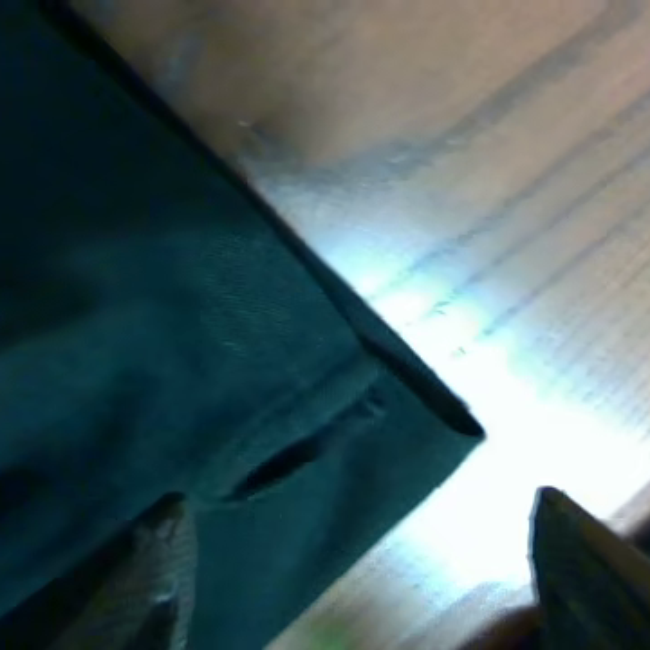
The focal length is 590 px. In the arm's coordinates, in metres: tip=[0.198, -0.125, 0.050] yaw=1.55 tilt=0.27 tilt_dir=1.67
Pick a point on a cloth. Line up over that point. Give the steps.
Cloth: at (80, 349)
Where the gripper would land: (291, 364)
Error right in the picture ≈ -0.049 m
Error up in the picture ≈ 0.010 m
Picture right, in the arm's axes = (cos(yaw), sin(yaw)) = (cos(1.55), sin(1.55)) = (0.021, 1.000)
Picture up, in the arm's axes = (-sin(yaw), cos(yaw)) = (-1.000, 0.021)
Move = error right · picture right + error up · picture up = -0.049 · (0.021, 1.000) + 0.010 · (-1.000, 0.021) = (-0.011, -0.049) m
Goal = tip + move = (0.198, -0.125) + (-0.011, -0.049) = (0.187, -0.174) m
Length of the move = √((-0.011)² + (-0.049)²) = 0.050 m
Lined up before moving (within 0.02 m)? 0.050 ≥ 0.02, so no
